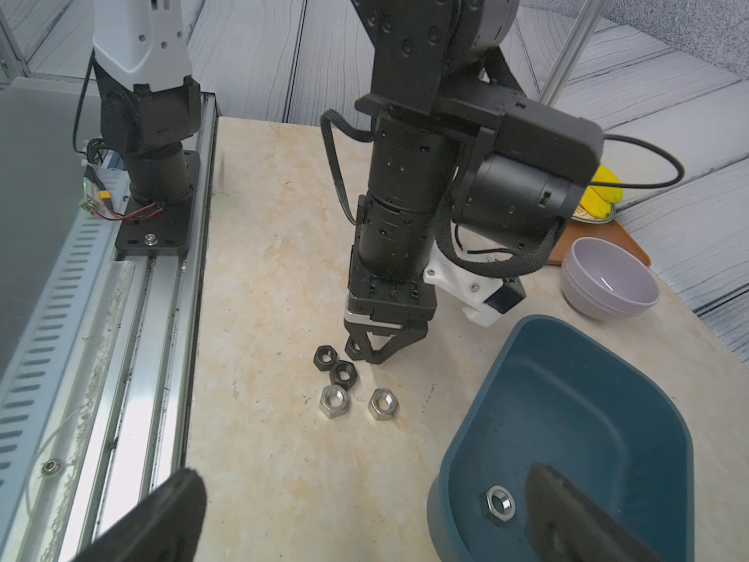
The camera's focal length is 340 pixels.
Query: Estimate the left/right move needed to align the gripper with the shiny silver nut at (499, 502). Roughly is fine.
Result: Right by 10 cm
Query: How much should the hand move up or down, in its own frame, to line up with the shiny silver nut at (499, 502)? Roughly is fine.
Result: Down by 18 cm
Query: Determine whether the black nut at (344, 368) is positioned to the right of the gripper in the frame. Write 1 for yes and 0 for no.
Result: 0
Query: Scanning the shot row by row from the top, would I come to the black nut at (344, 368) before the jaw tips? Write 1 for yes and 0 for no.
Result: 1
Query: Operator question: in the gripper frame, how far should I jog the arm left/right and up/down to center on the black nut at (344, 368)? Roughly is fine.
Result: Left by 2 cm, down by 13 cm
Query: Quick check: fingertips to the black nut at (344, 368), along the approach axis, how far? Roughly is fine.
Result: 19 cm
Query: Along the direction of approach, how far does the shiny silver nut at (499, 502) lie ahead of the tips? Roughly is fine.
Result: 11 cm
